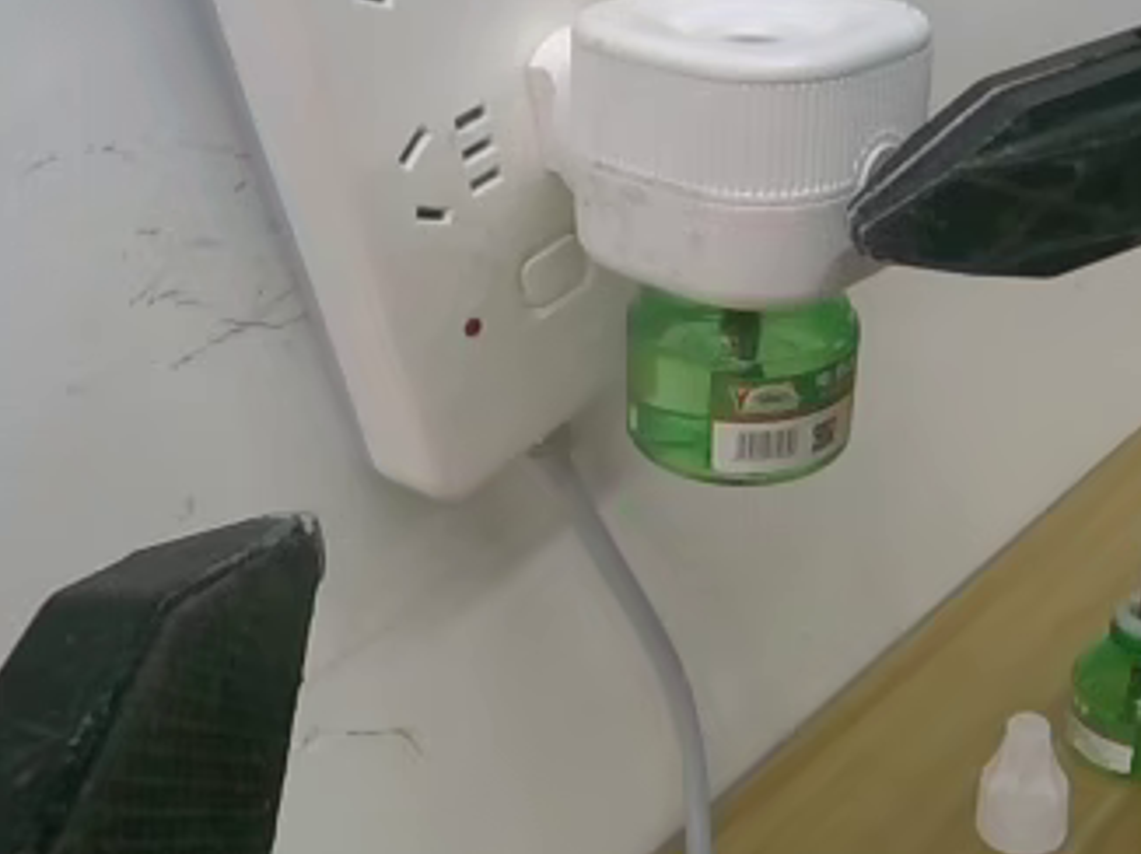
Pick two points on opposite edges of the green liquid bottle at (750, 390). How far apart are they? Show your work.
Actual size ≈ 4.1 cm
Edges: (628, 386), (852, 394)
Size in the image = √((852 - 628)² + (394 - 386)²) = 224 px
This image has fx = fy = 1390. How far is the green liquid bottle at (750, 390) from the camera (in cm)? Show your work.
Distance = focal length · actual size / size in the image = 1390 · 4.1 / 224 = 25.4 cm
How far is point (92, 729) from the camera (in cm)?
6.8
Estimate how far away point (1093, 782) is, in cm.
43.7
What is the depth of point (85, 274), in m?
0.232
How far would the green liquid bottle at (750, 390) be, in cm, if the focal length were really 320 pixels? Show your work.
Distance = focal length · actual size / size in the image = 320 · 4.1 / 224 = 5.9 cm
